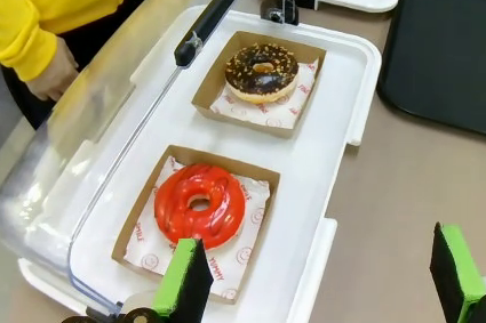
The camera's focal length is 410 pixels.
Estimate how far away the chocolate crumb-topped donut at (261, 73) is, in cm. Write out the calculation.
Physical size: about 8.9 cm
Edges: (225, 73), (296, 73)
Size in the image = 296 - 225 = 71 px
Distance from the camera = focal length * physical size / size in the image = 410 * 8.9 / 71 = 51.4 cm
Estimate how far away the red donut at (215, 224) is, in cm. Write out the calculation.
Physical size: about 9.3 cm
Edges: (155, 196), (244, 215)
Size in the image = sqrt((244 - 155)^2 + (215 - 196)^2) = 91 px
Distance from the camera = focal length * physical size / size in the image = 410 * 9.3 / 91 = 41.9 cm
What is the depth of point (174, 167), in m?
0.440
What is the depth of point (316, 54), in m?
0.555
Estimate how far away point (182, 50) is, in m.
0.293
